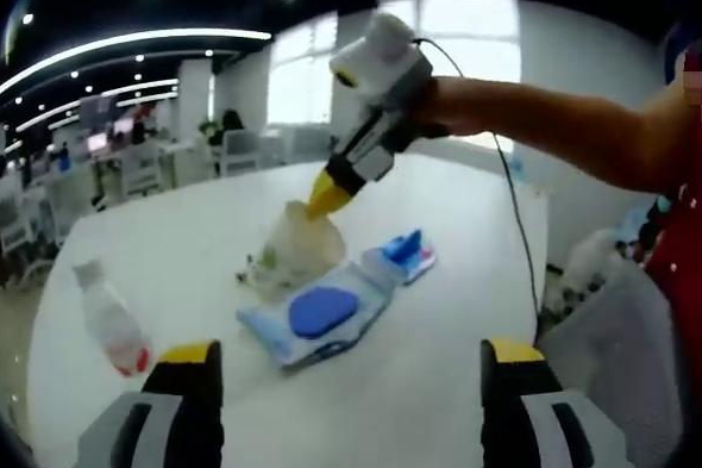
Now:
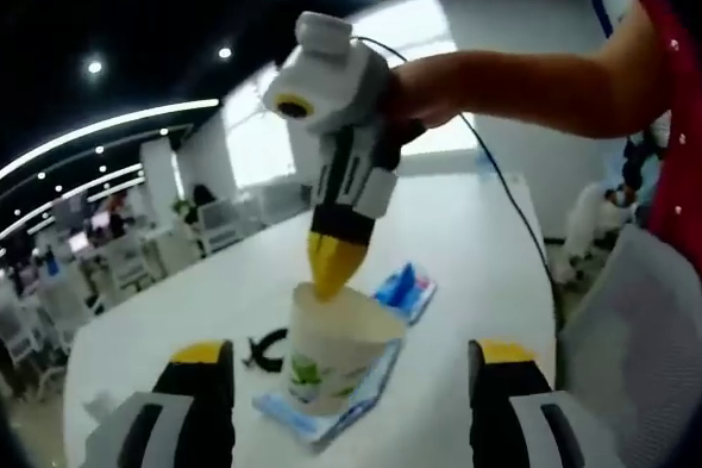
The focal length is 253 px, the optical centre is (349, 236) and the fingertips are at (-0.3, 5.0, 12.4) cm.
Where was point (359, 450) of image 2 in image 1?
[331, 385]
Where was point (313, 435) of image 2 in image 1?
[286, 359]
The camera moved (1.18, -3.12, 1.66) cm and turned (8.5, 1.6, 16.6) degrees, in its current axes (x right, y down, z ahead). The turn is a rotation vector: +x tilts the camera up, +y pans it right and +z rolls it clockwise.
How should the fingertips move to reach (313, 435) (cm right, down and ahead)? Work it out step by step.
In image 1: (286, 359)
Lens distortion: too large to triangulate
Depth by eye ≈ 20.9 cm
Right of the camera ≈ -3.9 cm
Down from the camera ≈ 21.4 cm
From the fingertips = (right, down, depth) - fingertips = (-3.9, 21.4, 20.9) - (-0.3, 5.0, 12.4) = (-3.6, 16.4, 8.5) cm
Between the fingers? no
